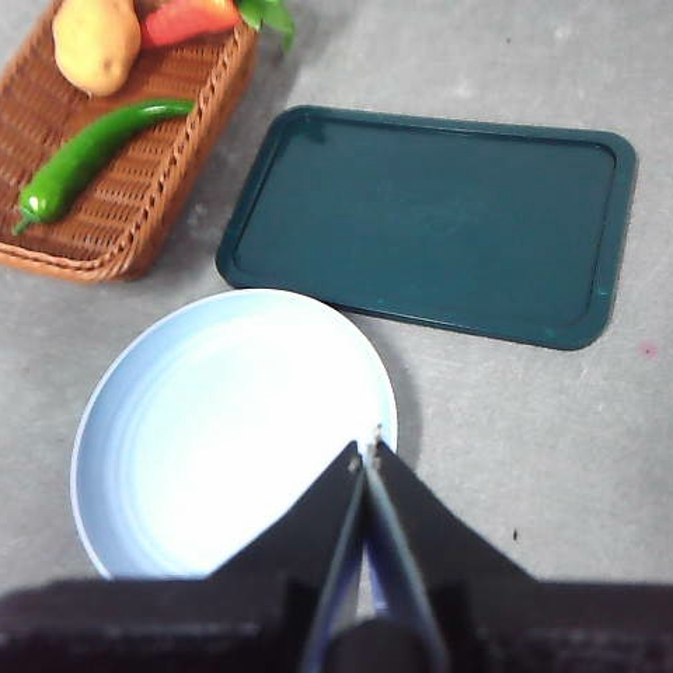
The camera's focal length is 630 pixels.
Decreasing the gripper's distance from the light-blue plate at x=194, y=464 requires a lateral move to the left.
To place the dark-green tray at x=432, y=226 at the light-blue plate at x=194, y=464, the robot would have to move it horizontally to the left in the image.
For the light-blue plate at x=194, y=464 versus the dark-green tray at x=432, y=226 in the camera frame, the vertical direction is down.
